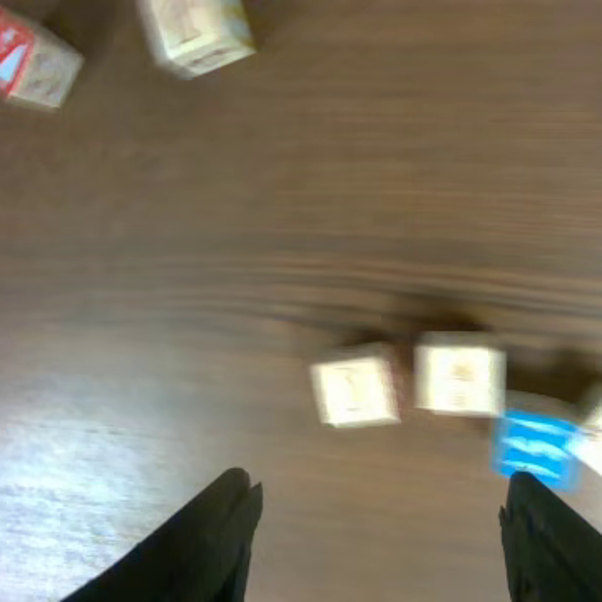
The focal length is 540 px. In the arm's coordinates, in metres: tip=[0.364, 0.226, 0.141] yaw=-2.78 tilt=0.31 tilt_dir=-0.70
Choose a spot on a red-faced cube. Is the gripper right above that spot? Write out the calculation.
Red-faced cube: at (25, 64)
Going straight down, the gripper lands at: (429, 323)
Error right in the picture ≈ -0.174 m
Error up in the picture ≈ 0.112 m
Picture right, in the arm's axes = (cos(yaw), sin(yaw)) = (cos(-2.78), sin(-2.78)) = (-0.935, -0.354)
Picture up, in the arm's axes = (-sin(yaw), cos(yaw)) = (0.354, -0.935)
Move = error right * picture right + error up * picture up = -0.174 * (-0.935, -0.354) + 0.112 * (0.354, -0.935) = (0.202, -0.043) m
New position = tip + move = (0.364, 0.226) + (0.202, -0.043) = (0.566, 0.183) m
Length of the move = sqrt(0.202^2 + (-0.043)^2) = 0.207 m
Lined up (within 0.02 m)? 0.207 >= 0.02, so no
